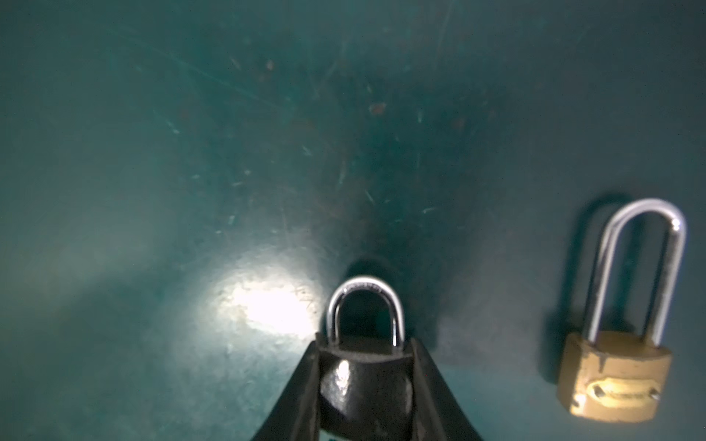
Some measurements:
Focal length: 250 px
Is the silver shackle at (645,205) lost if only the left half of the frame is kept?
[a] yes
[b] no
Answer:
a
If the image were rotated 90 degrees clockwise, would the dark grey padlock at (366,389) be above or below the silver shackle?
[a] below
[b] above
Answer:
b
